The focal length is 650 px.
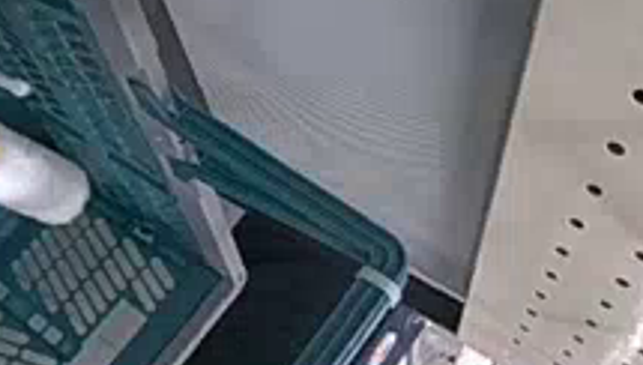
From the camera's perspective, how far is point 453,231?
1.435ft

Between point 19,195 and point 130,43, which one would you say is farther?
point 19,195

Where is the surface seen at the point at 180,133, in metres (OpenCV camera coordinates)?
(-0.056, -0.019, 0.258)

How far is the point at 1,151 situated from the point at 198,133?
0.154 meters

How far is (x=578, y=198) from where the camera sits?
0.280m

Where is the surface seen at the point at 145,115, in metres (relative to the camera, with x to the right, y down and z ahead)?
(-0.073, -0.027, 0.264)

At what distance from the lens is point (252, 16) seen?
386mm

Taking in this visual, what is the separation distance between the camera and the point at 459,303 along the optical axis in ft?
1.715

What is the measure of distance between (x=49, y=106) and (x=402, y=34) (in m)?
0.191

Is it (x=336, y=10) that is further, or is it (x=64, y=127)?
(x=64, y=127)

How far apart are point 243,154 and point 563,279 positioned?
187mm

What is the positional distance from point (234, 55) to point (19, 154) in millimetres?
154

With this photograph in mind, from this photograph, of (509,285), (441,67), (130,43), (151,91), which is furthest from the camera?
(509,285)

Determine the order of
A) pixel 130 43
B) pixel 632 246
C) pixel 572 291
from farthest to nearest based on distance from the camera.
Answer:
pixel 572 291, pixel 632 246, pixel 130 43

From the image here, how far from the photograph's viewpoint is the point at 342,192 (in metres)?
0.505

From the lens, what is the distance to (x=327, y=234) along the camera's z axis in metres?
0.245

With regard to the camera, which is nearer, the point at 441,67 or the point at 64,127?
the point at 441,67

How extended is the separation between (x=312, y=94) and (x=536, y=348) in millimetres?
221

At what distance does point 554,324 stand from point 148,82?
27.3 centimetres

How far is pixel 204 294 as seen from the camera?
39.0 centimetres

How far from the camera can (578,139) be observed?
0.829ft

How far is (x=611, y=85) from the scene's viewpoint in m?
0.223

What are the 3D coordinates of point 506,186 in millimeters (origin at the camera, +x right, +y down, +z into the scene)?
(83, 3, 305)
